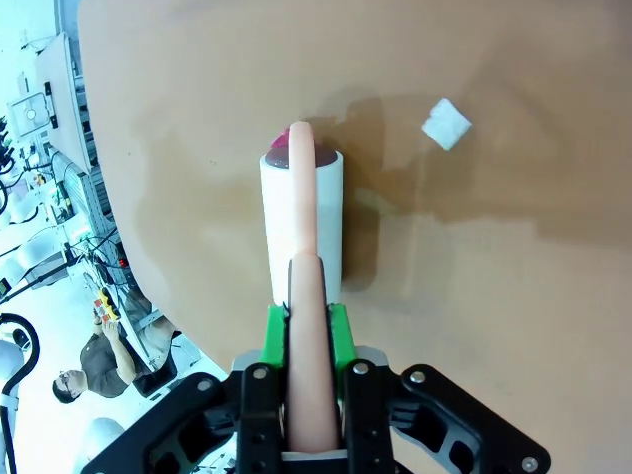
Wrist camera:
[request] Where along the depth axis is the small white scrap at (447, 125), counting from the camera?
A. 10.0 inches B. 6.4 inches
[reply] B
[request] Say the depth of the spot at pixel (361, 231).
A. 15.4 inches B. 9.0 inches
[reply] B
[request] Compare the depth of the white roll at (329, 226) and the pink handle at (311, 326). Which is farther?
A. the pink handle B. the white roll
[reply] B
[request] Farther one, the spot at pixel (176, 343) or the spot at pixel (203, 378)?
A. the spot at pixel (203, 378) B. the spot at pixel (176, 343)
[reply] B
